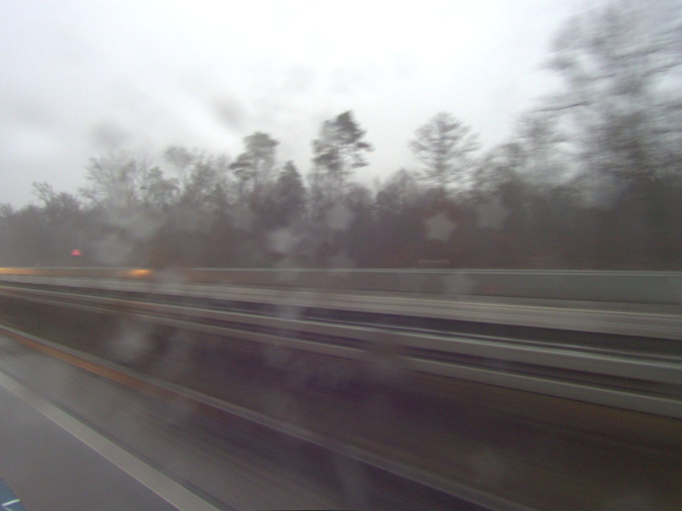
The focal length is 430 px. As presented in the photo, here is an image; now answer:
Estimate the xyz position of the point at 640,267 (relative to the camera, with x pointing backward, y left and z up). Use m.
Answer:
(-2.94, -1.97, -0.08)

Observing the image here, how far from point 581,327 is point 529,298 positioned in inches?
25.0

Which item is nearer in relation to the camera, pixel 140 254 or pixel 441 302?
pixel 441 302

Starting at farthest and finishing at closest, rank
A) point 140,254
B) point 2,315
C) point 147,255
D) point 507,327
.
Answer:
1. point 140,254
2. point 147,255
3. point 2,315
4. point 507,327

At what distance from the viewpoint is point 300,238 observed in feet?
15.3

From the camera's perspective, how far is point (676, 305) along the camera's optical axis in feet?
9.01

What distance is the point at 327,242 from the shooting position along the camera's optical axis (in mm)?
4556

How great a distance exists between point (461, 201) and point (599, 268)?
95.9 ft

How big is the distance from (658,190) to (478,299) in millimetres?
34334

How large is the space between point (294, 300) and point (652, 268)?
3.45m

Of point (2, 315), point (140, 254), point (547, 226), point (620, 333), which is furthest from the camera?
point (140, 254)

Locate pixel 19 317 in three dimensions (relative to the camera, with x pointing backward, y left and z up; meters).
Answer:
(-9.64, 7.64, -1.44)

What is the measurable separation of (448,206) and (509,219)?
25.1 m

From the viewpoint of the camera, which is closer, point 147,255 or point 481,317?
point 481,317

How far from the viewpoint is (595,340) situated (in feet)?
11.4

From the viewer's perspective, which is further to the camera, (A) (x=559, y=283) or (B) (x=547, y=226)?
(B) (x=547, y=226)

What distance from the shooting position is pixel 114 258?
68.5 meters

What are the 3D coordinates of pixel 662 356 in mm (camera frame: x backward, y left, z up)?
(-2958, -2113, -647)

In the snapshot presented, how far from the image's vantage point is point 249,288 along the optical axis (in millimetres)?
5172

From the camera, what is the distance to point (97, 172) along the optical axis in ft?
247

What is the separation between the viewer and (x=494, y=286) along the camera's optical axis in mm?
3384

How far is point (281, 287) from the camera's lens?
482cm

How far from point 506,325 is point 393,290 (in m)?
1.04
